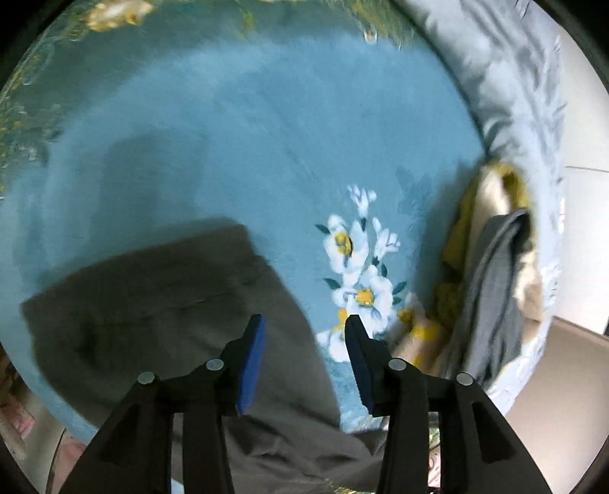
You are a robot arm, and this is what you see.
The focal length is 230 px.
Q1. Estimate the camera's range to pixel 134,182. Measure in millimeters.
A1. approximately 160 mm

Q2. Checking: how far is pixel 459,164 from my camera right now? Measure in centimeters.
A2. approximately 29.0 cm

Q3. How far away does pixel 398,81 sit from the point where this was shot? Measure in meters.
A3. approximately 0.230 m

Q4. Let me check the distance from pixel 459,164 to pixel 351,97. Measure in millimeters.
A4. approximately 212 mm

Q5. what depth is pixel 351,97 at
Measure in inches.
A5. approximately 8.4 in

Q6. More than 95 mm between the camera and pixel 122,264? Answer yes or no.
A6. yes

